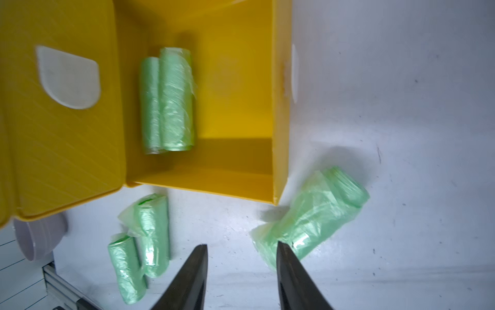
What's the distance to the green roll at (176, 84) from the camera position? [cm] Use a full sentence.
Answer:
Measured from the camera, the green roll at (176, 84) is 19.2 centimetres away.
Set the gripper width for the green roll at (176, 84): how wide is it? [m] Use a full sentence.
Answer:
The green roll at (176, 84) is approximately 0.037 metres in width.
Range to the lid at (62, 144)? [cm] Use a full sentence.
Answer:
The camera sees the lid at (62, 144) at a depth of 13.5 centimetres.
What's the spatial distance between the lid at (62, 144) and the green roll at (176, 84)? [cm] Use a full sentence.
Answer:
The estimated distance from the green roll at (176, 84) to the lid at (62, 144) is 11.0 centimetres.
